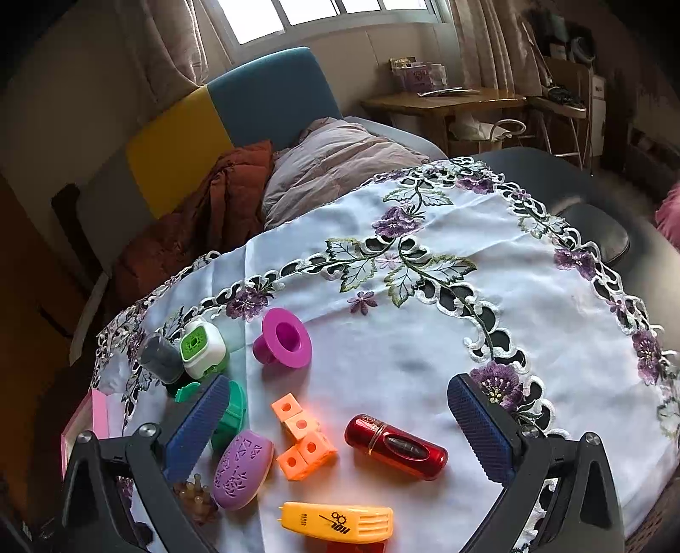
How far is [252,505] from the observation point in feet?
0.493

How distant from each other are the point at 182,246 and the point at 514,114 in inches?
47.52

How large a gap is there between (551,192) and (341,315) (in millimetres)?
354

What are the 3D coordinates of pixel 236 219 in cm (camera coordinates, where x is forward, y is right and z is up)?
(53.3, -22.7, 17.4)

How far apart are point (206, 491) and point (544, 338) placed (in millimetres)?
318

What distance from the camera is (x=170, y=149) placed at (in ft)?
2.056

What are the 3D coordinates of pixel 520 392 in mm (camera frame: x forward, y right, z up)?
(149, 134, -69)

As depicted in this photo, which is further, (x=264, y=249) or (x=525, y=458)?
(x=264, y=249)

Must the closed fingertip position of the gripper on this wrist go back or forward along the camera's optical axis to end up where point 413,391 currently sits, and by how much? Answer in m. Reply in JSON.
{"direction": "forward", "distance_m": 0.053}

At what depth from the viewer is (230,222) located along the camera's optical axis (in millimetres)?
535

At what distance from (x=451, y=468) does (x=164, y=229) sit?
0.839 metres

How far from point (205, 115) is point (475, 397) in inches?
37.10

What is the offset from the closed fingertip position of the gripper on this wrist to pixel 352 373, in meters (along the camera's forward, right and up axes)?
(0.080, 0.010, -0.025)

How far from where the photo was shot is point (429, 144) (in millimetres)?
470

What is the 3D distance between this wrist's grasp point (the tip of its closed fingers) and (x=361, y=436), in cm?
6.1

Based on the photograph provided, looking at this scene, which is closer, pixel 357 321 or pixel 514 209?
pixel 357 321

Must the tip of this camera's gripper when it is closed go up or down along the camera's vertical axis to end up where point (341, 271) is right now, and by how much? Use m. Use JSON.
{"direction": "up", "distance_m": 0.065}

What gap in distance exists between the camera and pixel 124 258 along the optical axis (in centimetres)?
63.4

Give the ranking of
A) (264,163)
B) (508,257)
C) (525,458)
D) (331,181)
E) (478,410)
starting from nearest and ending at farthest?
(525,458), (478,410), (508,257), (331,181), (264,163)

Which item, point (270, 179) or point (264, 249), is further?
point (270, 179)

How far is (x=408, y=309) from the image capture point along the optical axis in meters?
0.230

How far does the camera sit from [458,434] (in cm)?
14.9

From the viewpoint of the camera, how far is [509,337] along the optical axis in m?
0.179

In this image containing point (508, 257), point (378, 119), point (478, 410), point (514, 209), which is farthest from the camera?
point (378, 119)

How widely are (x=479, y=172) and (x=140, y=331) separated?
60.3cm

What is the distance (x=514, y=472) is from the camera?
2.01 inches

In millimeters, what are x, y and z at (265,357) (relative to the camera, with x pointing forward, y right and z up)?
(220, -64, -53)
